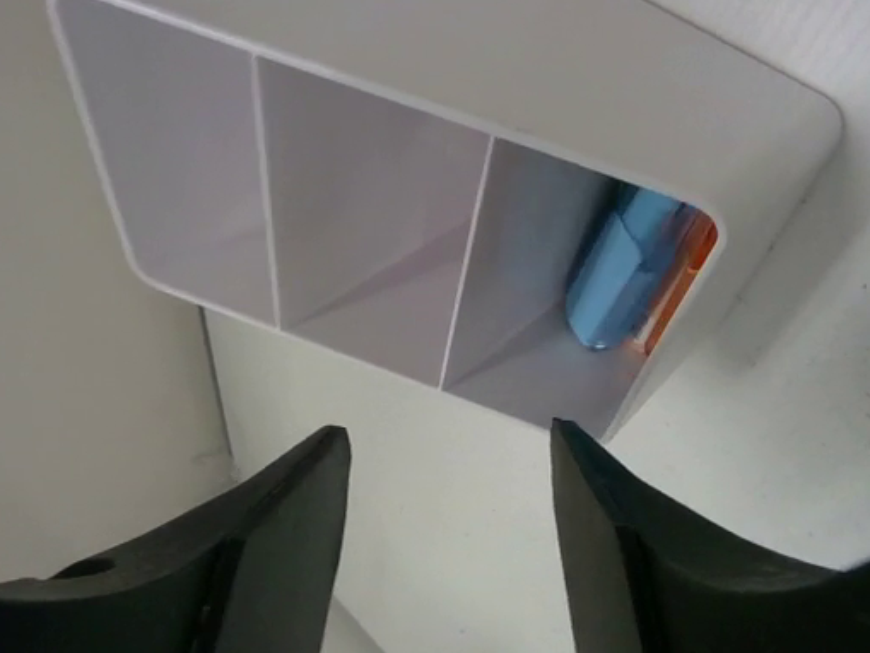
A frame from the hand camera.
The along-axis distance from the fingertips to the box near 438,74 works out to 2 in.
